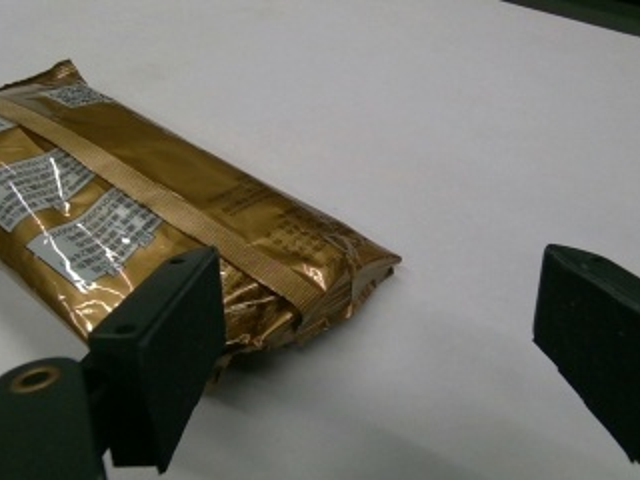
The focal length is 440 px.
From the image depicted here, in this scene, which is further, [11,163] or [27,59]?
[27,59]

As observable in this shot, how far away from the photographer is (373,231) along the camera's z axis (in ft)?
0.627

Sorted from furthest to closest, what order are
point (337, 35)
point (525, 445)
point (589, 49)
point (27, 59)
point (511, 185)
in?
point (589, 49)
point (337, 35)
point (27, 59)
point (511, 185)
point (525, 445)

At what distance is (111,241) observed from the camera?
5.45 inches

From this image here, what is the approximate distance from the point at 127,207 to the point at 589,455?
17.0 centimetres

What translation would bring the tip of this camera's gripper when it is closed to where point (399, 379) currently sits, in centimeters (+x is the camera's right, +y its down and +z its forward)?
(1.2, 4.1, 3.4)

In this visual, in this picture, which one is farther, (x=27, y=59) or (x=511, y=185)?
(x=27, y=59)

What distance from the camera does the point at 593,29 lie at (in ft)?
1.341

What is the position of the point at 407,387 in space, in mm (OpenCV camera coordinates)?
(29, 49, 144)

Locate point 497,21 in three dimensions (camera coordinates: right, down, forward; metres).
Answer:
(0.162, -0.200, 0.387)

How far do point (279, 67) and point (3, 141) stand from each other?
17.1 centimetres

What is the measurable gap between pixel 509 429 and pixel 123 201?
0.482 ft

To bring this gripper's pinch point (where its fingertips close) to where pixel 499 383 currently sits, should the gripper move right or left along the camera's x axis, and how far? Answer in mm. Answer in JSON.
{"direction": "right", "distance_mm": 48}

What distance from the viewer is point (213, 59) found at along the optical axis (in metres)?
0.282

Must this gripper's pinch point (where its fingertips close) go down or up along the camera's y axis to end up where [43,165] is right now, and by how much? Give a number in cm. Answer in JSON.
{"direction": "up", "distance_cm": 3.2}

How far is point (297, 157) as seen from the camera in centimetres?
22.2

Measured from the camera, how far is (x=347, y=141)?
235mm

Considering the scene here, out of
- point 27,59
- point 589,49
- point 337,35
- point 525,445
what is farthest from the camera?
point 589,49

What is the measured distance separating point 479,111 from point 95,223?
230 mm

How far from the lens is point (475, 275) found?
0.590 feet

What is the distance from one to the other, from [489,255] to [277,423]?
0.376ft

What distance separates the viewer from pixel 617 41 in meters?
0.391

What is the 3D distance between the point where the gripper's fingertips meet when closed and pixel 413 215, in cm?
9.6

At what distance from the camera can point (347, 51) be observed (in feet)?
1.018

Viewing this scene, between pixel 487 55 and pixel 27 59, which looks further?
pixel 487 55

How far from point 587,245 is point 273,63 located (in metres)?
0.215

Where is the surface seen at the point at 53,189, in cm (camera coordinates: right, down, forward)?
(-8.8, -1.7, 14.7)
